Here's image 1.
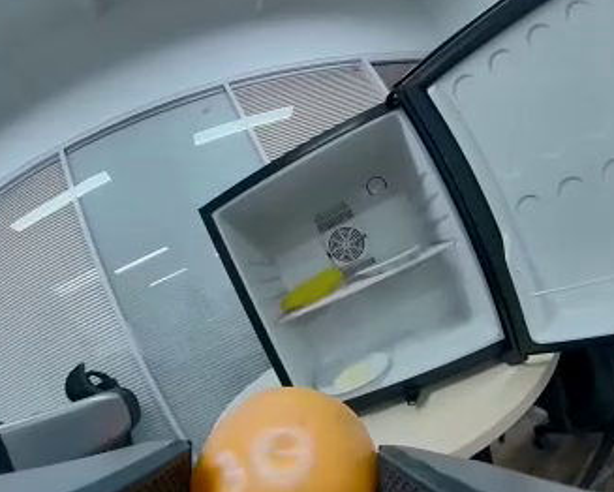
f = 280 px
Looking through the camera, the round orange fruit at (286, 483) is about 0.058 m away.
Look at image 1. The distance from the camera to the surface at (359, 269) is 0.642 m.
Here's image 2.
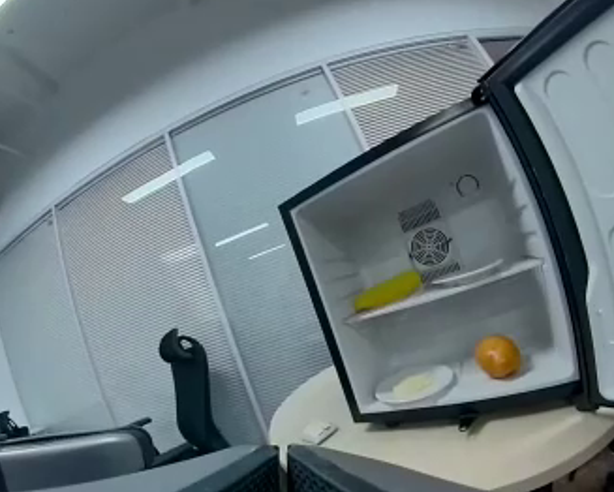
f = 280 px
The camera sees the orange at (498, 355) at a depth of 0.379 m.
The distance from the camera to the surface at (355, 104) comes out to 1.703 m.
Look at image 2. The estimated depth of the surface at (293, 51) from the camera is 1.811 m.
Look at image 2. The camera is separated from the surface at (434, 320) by 0.594 m.
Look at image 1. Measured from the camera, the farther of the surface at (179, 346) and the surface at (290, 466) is the surface at (179, 346).
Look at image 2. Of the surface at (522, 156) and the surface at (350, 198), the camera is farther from the surface at (350, 198).
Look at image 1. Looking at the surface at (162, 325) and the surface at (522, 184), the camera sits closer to the surface at (522, 184).
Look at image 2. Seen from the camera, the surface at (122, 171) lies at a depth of 1.768 m.
